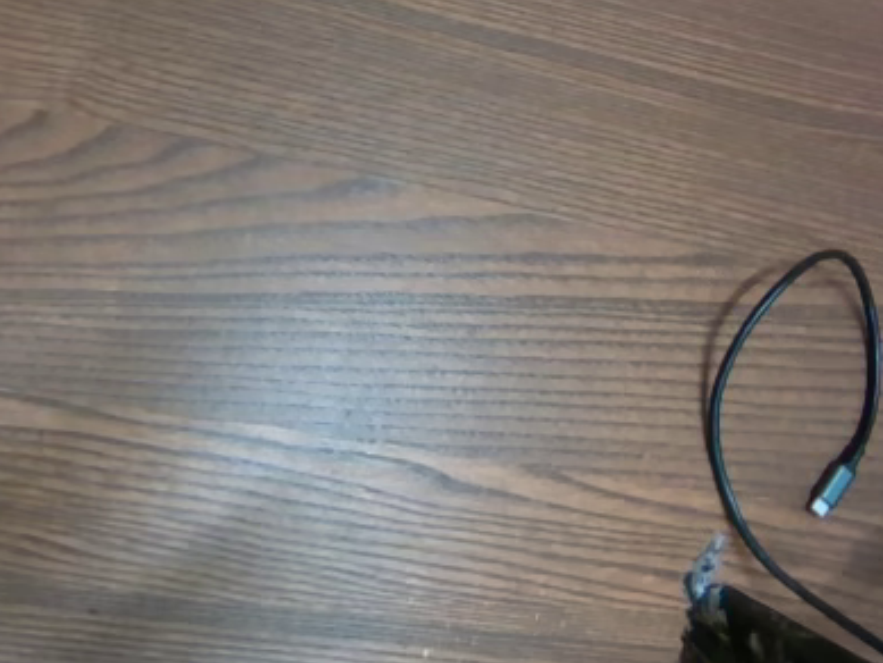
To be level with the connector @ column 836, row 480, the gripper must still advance 0.226 meters.
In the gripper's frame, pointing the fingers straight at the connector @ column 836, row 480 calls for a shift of 0.247 meters to the right and 0.143 meters down.
